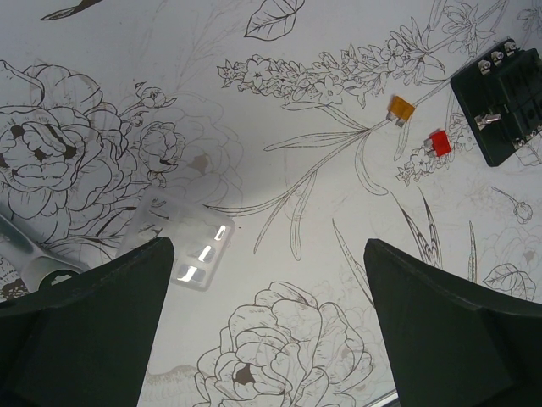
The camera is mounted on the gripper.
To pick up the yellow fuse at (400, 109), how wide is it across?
0.7 in.
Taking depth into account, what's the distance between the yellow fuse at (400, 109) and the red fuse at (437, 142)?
1.7 in.
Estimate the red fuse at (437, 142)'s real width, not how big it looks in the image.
0.7 in.
